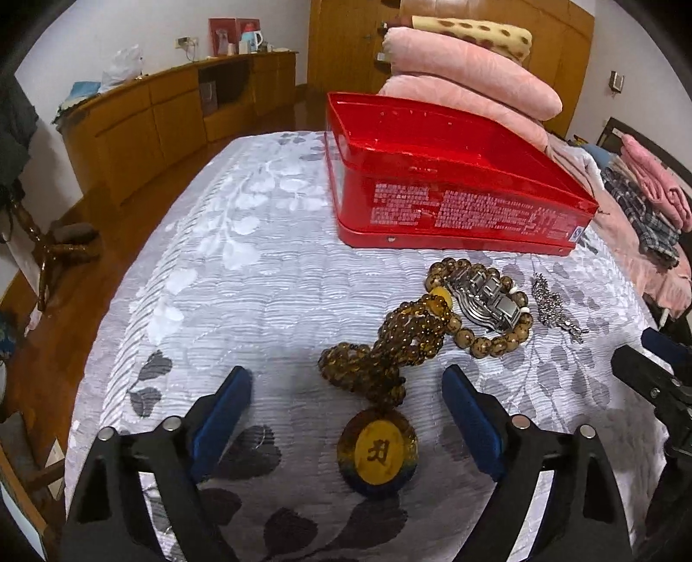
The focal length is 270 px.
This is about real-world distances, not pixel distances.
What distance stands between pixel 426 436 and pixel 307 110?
8.797 ft

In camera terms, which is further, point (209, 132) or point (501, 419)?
point (209, 132)

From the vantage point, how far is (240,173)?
23.1 cm

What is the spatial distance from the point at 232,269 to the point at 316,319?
0.208 ft

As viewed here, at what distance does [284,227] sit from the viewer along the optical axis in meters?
0.18

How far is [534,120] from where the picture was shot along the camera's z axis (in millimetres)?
617

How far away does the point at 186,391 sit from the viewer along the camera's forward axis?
10.4 cm

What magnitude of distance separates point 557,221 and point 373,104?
254mm

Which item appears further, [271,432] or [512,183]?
[512,183]

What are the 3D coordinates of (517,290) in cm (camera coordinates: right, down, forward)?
(12.5, -0.3, 16.5)

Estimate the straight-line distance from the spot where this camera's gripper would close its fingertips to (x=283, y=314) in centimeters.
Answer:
4.1

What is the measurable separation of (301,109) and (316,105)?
0.27 meters

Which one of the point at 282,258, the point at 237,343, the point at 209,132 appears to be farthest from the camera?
the point at 209,132

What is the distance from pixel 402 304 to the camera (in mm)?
138

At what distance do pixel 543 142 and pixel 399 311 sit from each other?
1014 mm

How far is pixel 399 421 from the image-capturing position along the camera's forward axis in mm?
101

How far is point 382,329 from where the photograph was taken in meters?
0.13

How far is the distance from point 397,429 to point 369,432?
1.2cm

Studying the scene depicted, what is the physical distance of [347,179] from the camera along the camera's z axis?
0.461 ft

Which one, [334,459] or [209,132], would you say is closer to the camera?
[334,459]

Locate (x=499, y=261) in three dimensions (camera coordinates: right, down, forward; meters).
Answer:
(0.120, -0.026, 0.181)

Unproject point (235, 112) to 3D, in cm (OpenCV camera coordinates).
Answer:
(-77.8, -128.6, 142.8)

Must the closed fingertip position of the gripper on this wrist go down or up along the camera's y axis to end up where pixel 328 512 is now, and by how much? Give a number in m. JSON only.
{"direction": "down", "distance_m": 0.052}

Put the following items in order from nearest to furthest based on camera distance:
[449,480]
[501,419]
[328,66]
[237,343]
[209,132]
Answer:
[501,419] → [449,480] → [237,343] → [209,132] → [328,66]

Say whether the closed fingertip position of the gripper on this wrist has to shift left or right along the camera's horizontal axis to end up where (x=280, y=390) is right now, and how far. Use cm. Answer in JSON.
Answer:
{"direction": "left", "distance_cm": 2.9}

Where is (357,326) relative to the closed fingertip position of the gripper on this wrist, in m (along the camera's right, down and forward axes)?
(0.006, -0.018, 0.007)

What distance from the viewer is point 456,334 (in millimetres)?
133
